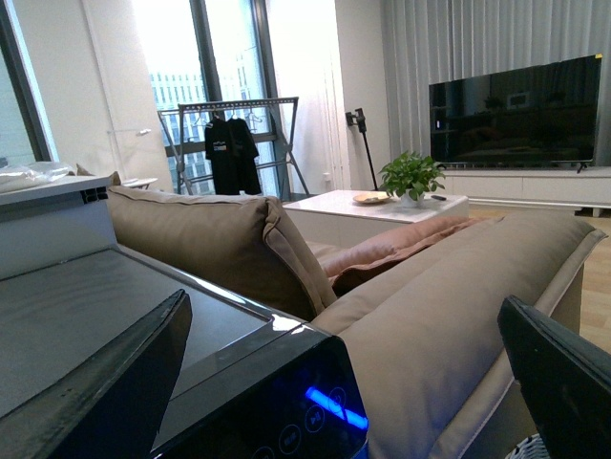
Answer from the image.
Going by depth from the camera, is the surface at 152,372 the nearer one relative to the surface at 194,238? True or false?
True.

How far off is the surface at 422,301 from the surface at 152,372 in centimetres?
56.2 cm.

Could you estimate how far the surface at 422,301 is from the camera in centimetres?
59.4 cm.

